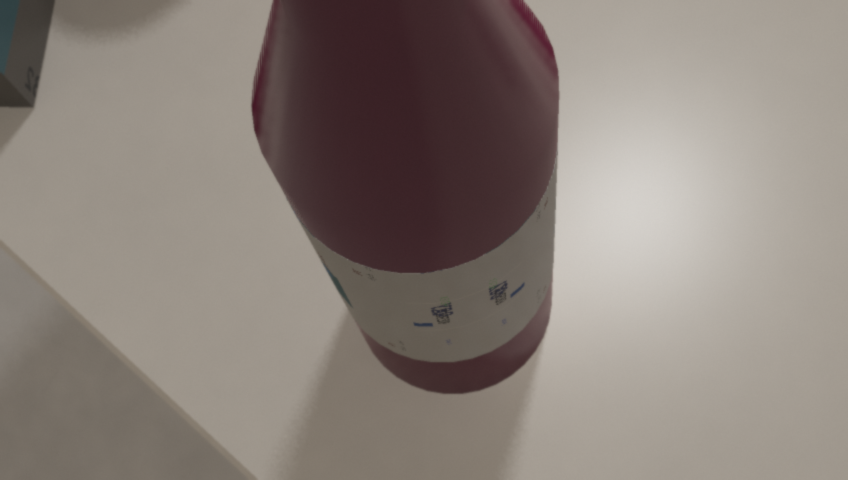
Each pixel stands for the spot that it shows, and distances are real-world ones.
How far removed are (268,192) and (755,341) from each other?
0.158 meters

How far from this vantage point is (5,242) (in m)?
0.370

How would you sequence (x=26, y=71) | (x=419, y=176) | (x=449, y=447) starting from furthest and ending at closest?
(x=26, y=71)
(x=449, y=447)
(x=419, y=176)

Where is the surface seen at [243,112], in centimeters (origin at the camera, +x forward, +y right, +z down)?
(37.8, -6.0, -4.2)

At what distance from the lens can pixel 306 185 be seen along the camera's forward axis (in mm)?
208

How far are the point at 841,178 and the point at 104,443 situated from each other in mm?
994

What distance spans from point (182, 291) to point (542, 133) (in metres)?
0.181

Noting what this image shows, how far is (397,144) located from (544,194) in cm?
5.2

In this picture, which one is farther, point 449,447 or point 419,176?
point 449,447

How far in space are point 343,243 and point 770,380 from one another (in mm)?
164

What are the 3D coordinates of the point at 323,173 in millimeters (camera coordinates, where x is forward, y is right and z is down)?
(202, -18, -12)

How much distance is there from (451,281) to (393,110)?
0.202 feet

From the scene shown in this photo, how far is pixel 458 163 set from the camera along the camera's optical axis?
0.650 feet

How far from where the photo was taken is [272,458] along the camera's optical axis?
33.7 cm

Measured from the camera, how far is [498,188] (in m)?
0.208

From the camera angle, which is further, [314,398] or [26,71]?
[26,71]

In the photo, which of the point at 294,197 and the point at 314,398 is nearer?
the point at 294,197

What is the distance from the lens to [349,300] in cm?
27.7

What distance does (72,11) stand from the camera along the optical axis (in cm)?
39.8

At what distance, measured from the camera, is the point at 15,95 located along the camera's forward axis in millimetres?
377

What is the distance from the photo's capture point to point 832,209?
34.7 cm

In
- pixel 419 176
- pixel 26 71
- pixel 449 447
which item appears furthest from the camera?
pixel 26 71

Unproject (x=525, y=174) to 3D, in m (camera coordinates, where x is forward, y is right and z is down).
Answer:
(0.211, 0.019, -0.012)
